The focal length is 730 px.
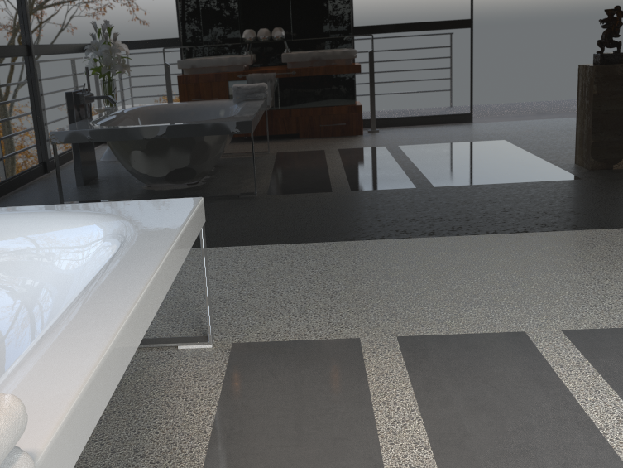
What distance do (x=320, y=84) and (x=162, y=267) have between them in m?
1.98

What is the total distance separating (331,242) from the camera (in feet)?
12.0

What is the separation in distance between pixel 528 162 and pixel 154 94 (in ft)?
5.98

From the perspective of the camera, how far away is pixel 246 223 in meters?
3.64

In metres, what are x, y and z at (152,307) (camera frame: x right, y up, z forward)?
(-0.34, -0.16, 1.57)

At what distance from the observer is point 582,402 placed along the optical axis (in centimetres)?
202

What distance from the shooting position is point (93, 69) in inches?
135

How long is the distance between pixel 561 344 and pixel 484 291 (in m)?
0.53

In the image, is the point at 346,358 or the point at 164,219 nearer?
the point at 164,219

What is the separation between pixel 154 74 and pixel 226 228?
2.70 ft

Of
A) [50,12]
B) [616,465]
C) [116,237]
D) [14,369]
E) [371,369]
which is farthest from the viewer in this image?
[50,12]

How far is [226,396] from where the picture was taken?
6.97ft

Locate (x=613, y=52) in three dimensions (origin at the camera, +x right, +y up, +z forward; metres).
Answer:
(1.39, 0.83, 3.45)

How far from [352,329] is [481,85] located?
4.98 feet

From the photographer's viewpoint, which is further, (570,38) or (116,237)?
(570,38)

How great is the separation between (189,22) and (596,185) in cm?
209

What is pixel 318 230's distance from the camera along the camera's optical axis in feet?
12.0

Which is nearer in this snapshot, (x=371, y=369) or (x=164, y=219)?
(x=164, y=219)

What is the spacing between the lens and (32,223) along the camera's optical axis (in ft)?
7.42

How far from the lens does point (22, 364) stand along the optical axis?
3.86 ft

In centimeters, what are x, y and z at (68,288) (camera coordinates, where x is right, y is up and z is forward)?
(-73, -16, 217)

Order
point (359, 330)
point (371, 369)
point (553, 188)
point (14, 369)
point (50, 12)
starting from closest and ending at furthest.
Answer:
point (14, 369) → point (371, 369) → point (359, 330) → point (50, 12) → point (553, 188)

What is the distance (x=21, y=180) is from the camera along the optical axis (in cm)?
357
